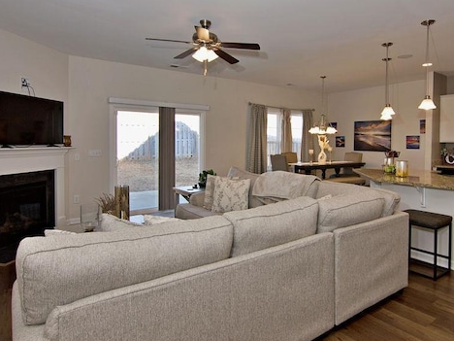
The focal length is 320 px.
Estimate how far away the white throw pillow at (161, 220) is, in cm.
207.6
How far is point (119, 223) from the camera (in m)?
1.888
